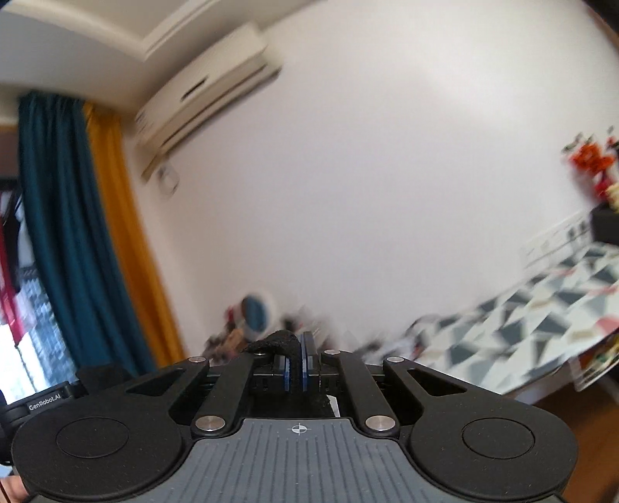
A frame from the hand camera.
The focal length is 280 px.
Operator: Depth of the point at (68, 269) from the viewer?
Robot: It's 82.2 cm away.
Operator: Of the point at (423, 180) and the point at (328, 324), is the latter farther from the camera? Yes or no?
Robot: yes
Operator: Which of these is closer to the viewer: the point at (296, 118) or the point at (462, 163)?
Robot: the point at (462, 163)
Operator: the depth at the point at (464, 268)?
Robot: Somewhere near 108.4 cm.
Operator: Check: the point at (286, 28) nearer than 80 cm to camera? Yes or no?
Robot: no
